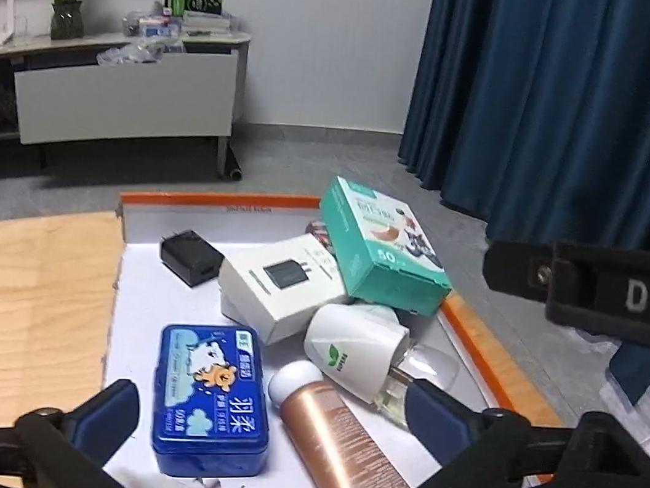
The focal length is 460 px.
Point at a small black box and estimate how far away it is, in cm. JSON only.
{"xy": [188, 256], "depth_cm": 35.3}
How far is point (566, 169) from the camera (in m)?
0.990
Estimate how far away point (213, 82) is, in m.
1.137
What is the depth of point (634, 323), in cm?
8.2
